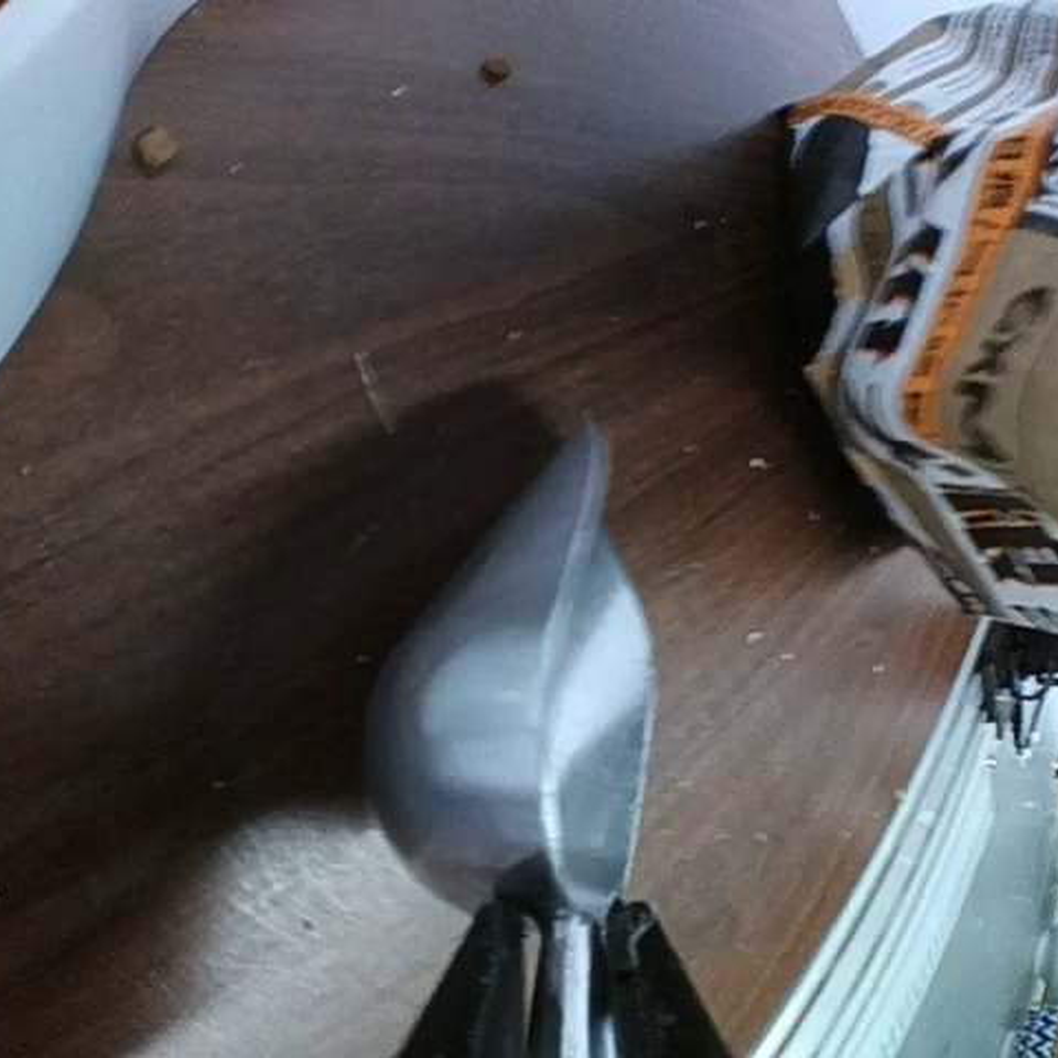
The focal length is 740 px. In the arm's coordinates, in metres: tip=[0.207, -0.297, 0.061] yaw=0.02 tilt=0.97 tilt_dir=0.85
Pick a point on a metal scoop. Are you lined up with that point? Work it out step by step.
Metal scoop: at (516, 706)
Spot straight below the gripper: (367, 871)
Error right in the image ≈ -0.010 m, ignoring height (the point only appears right of the landing spot because of the viewpoint)
Error up in the image ≈ 0.032 m
Image right, in the arm's axes = (cos(yaw), sin(yaw)) = (cos(0.02), sin(0.02)) = (1.000, 0.020)
Image up, in the arm's axes = (-sin(yaw), cos(yaw)) = (-0.020, 1.000)
Move = error right × image right + error up × image up = -0.010 × (1.000, 0.020) + 0.032 × (-0.020, 1.000) = (-0.011, 0.032) m
Target = tip + move = (0.207, -0.297) + (-0.011, 0.032) = (0.196, -0.265) m
Distance to move = √((-0.011)² + 0.032²) = 0.034 m
Lined up (within 0.02 m)? 0.034 ≥ 0.02, so no
